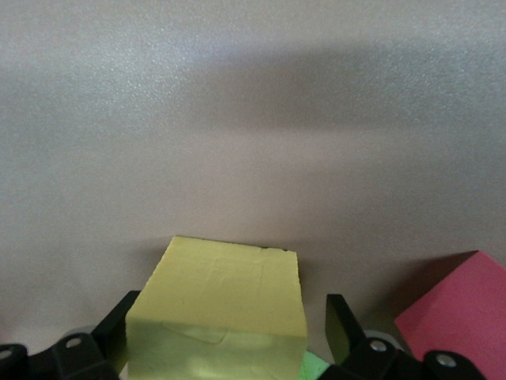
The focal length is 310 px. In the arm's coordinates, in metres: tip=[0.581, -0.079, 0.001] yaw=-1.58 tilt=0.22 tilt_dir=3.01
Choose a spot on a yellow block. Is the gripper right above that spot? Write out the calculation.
Yellow block: pixel (219, 312)
Where the gripper would land: (237, 299)
Offset right in the picture ≈ 0.000 m
Offset up in the picture ≈ 0.033 m, after correcting for the viewing angle (in raw pixels, the point is below the landing spot)
Picture right, in the arm's axes = (cos(yaw), sin(yaw)) = (cos(-1.58), sin(-1.58)) = (-0.009, -1.000)
Picture up, in the arm's axes = (-sin(yaw), cos(yaw)) = (1.000, -0.009)
Move = offset right × picture right + offset up × picture up = 0.000 × (-0.009, -1.000) + 0.033 × (1.000, -0.009) = (0.033, 0.000) m
New position = tip + move = (0.581, -0.079) + (0.033, 0.000) = (0.614, -0.079) m
Distance to move = √(0.033² + 0.000²) = 0.033 m
Lined up (within 0.02 m)? 0.033 ≥ 0.02, so no
